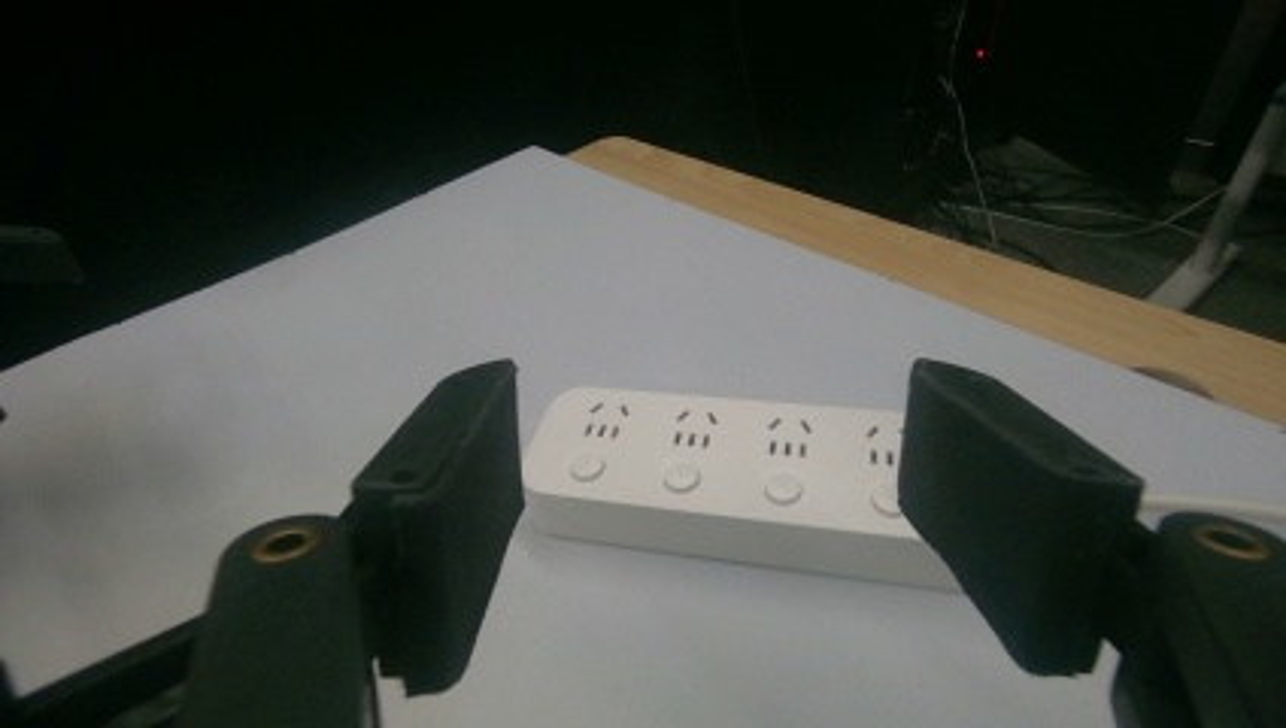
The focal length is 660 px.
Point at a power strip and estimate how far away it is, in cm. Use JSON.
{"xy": [747, 480], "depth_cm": 27.2}
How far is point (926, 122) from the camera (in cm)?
186.0
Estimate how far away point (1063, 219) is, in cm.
168.6
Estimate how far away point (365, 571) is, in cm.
6.7
